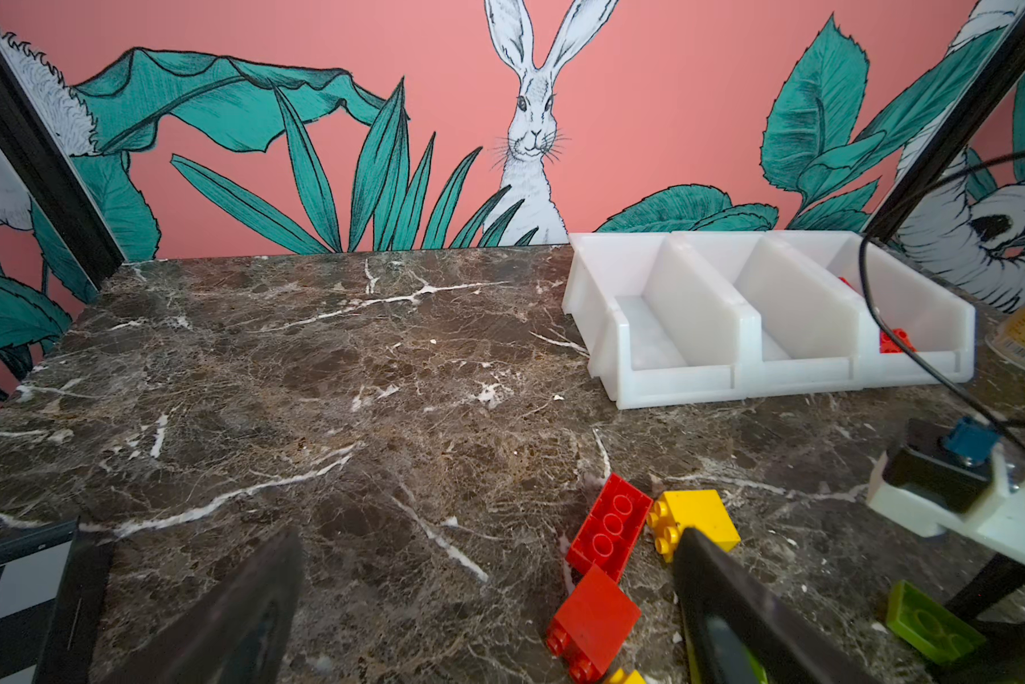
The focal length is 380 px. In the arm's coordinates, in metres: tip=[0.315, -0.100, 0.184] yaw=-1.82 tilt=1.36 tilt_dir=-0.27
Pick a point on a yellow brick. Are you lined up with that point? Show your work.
Yellow brick: at (683, 509)
Where the gripper would land, going straight down: below the image
Gap right in the image ~ 0.142 m
Gap up in the image ~ 0.085 m
Image right, in the arm's axes = (cos(yaw), sin(yaw)) = (cos(-1.82), sin(-1.82)) = (-0.247, -0.969)
Image up, in the arm's axes = (-sin(yaw), cos(yaw)) = (0.969, -0.247)
Move = gap right * image right + gap up * image up = 0.142 * (-0.247, -0.969) + 0.085 * (0.969, -0.247) = (0.047, -0.159) m
New position = tip + move = (0.315, -0.100) + (0.047, -0.159) = (0.362, -0.259) m
Distance to move = sqrt(0.047**2 + (-0.159)**2) = 0.166 m
Lined up (within 0.02 m)? 0.166 >= 0.02, so no
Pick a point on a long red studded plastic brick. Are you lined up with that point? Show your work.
Long red studded plastic brick: at (606, 535)
Where the gripper would land, going straight down: below the image
Gap right in the image ~ 0.088 m
Gap up in the image ~ 0.070 m
Image right, in the arm's axes = (cos(yaw), sin(yaw)) = (cos(-1.82), sin(-1.82)) = (-0.247, -0.969)
Image up, in the arm's axes = (-sin(yaw), cos(yaw)) = (0.969, -0.247)
Move = gap right * image right + gap up * image up = 0.088 * (-0.247, -0.969) + 0.070 * (0.969, -0.247) = (0.046, -0.103) m
New position = tip + move = (0.315, -0.100) + (0.046, -0.103) = (0.361, -0.203) m
Distance to move = sqrt(0.046**2 + (-0.103)**2) = 0.113 m
Lined up (within 0.02 m)? 0.113 >= 0.02, so no
